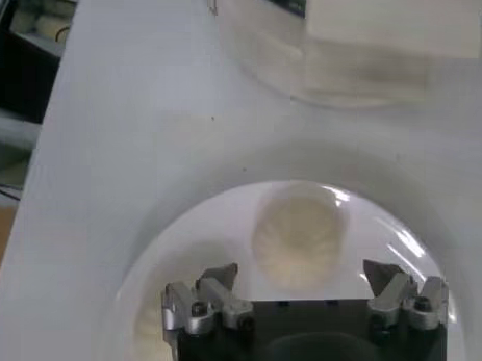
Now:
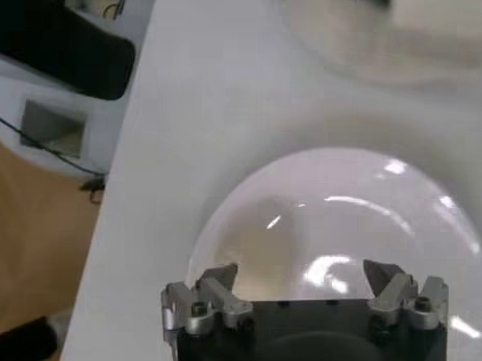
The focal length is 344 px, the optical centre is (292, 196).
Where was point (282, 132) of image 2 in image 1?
[222, 164]
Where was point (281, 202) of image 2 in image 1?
[220, 242]
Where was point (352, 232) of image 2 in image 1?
[302, 273]
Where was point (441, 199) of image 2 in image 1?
[398, 233]
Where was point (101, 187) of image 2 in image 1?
hidden
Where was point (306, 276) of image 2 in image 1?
hidden
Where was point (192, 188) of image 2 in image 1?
[119, 231]
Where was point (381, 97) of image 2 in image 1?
[330, 122]
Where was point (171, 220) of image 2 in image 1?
[94, 268]
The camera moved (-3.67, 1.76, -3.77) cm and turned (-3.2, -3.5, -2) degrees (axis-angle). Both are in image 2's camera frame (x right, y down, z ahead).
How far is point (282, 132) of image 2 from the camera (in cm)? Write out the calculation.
Same point in image 1: (222, 164)
Lens distortion: small
Without the rotation = (222, 164) rotated by (3.2, 3.5, 2) degrees = (245, 143)
Shift in x = 245 - 282 = -37 px
Pixels from centre = 245 - 292 = -47 px
Depth = (focal length * move right - pixels from centre * move ahead) / shift = (344 * (-3.67) - (-47) * (-3.77)) / (-37) = (-1262.48 - 177.19) / (-37) = -1439.67 / (-37) = 38.9 cm
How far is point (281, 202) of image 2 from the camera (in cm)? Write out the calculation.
Same point in image 1: (220, 242)
Lens distortion: small
Without the rotation = (220, 242) rotated by (3.2, 3.5, 2) degrees = (241, 220)
Shift in x = 241 - 281 = -40 px
Pixels from centre = 241 - 292 = -51 px
Depth = (focal length * move right - pixels from centre * move ahead) / shift = (344 * (-3.67) - (-51) * (-3.77)) / (-40) = (-1262.48 - 192.27) / (-40) = -1454.75 / (-40) = 36.4 cm
